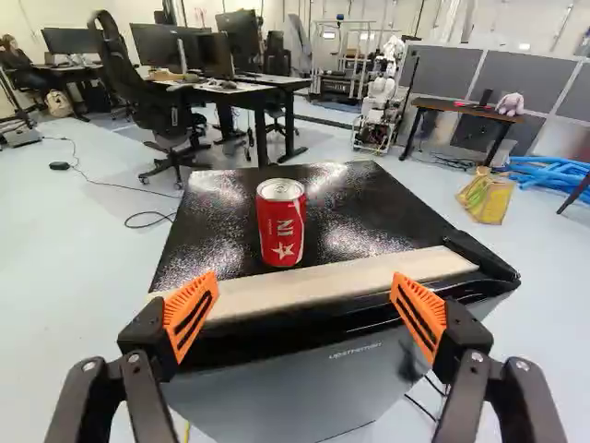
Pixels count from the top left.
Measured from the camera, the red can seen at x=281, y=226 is 0.26 m away.
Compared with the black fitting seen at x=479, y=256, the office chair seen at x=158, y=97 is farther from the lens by 1.23 m.
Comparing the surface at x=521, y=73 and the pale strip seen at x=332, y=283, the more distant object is the surface at x=521, y=73.
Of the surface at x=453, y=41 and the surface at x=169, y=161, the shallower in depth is the surface at x=169, y=161.
